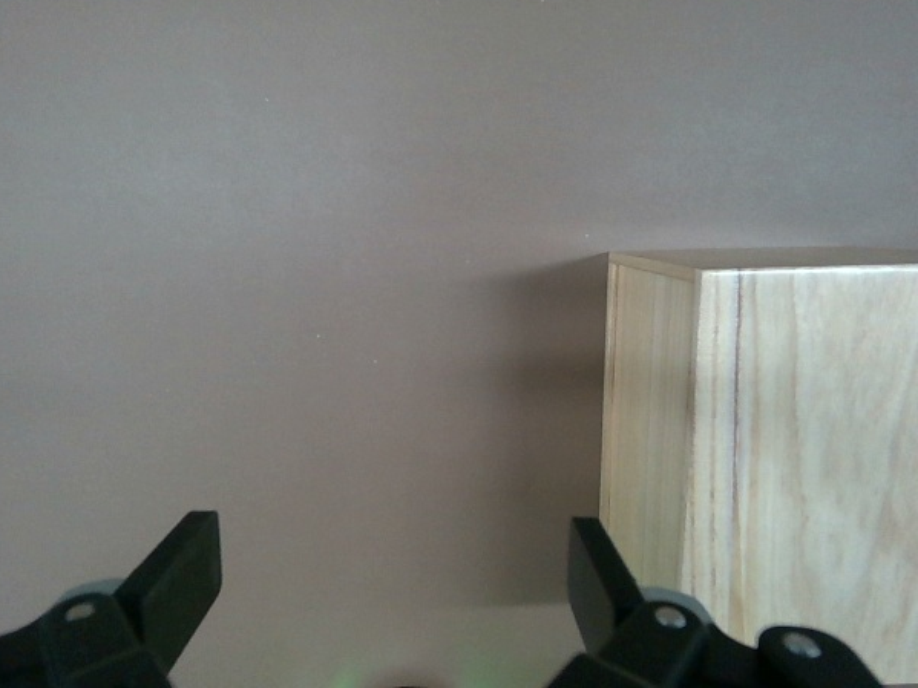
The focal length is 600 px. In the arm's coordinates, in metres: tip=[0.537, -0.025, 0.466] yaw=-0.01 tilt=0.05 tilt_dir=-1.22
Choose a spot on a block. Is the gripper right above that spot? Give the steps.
Block: at (759, 449)
Where the gripper would land: (414, 323)
Offset right in the image ≈ 0.259 m
Offset up in the image ≈ -0.072 m
Image right, in the arm's axes = (cos(yaw), sin(yaw)) = (cos(-0.01), sin(-0.01)) = (1.000, -0.010)
Image up, in the arm's axes = (-sin(yaw), cos(yaw)) = (0.010, 1.000)
Move = offset right × image right + offset up × image up = 0.259 × (1.000, -0.010) + (-0.072) × (0.010, 1.000) = (0.258, -0.075) m
Goal = tip + move = (0.537, -0.025) + (0.258, -0.075) = (0.795, -0.100) m
Length of the move = √(0.258² + (-0.075)²) = 0.269 m
Lined up (within 0.02 m)? 0.269 ≥ 0.02, so no
